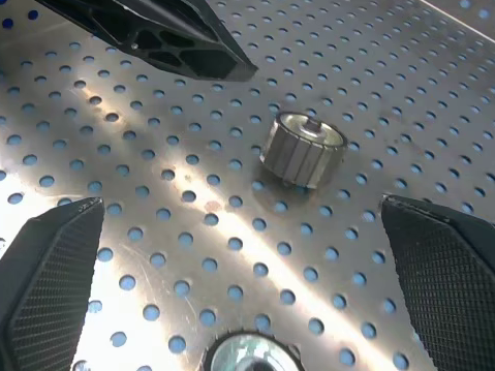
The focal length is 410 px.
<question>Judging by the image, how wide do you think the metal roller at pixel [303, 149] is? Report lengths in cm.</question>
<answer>Approximately 3.4 cm.</answer>
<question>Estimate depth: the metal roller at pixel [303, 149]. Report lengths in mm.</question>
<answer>I'd estimate 185 mm.</answer>
